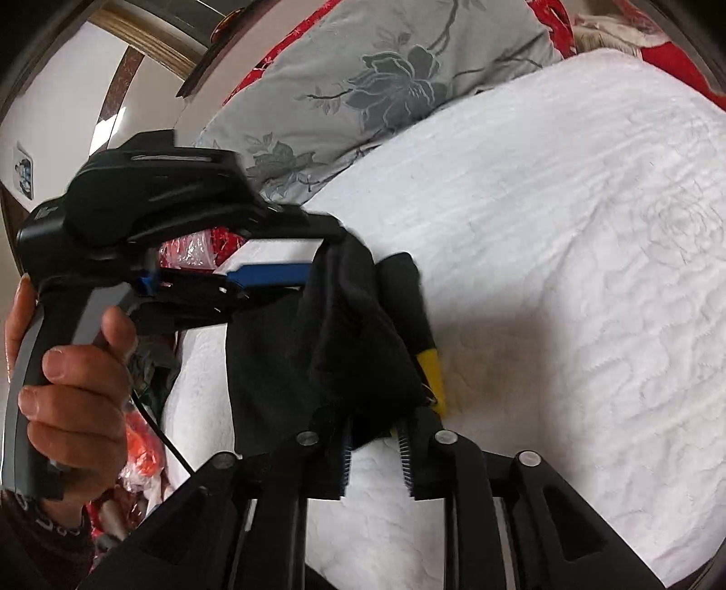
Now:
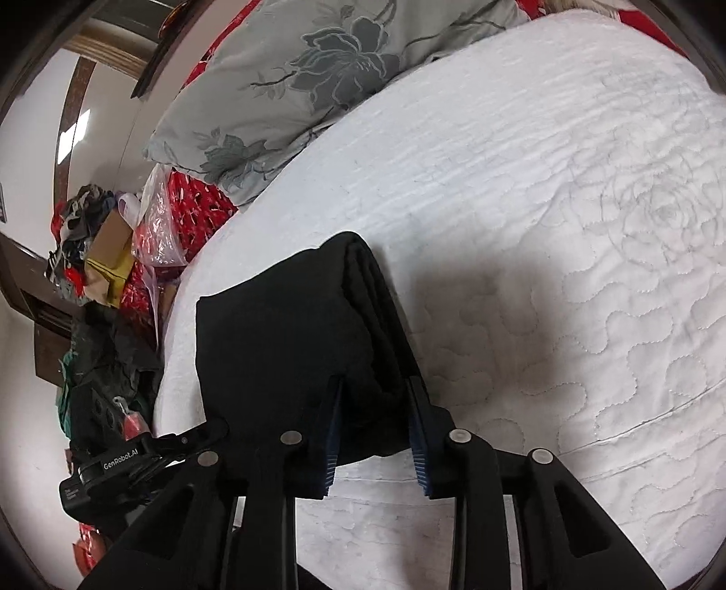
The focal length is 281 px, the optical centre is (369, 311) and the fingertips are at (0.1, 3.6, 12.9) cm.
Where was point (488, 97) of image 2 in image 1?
[532, 128]
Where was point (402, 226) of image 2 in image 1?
[461, 232]
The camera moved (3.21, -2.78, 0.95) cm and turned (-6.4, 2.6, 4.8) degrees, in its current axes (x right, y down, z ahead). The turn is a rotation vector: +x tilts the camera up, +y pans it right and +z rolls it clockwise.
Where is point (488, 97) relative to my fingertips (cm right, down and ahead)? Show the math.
Match in image 1: (532, 128)
Lens distortion: too large to triangulate
Estimated depth ~ 16.4 cm
Right of the camera ~ 9.7 cm
Down from the camera ~ -17.5 cm
From the fingertips = (right, down, depth) - fingertips = (9.7, -17.5, 16.4) - (0.1, 3.6, 12.9) = (9.6, -21.1, 3.5) cm
Would the fingertips close on that exact spot? no
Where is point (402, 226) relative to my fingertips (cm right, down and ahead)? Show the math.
Match in image 1: (461, 232)
Lens distortion: too large to triangulate
Estimated depth ~ 17.6 cm
Right of the camera ~ 2.1 cm
Down from the camera ~ -5.5 cm
From the fingertips = (right, down, depth) - fingertips = (2.1, -5.5, 17.6) - (0.1, 3.6, 12.9) = (2.0, -9.1, 4.7) cm
Would the fingertips close on that exact spot? no
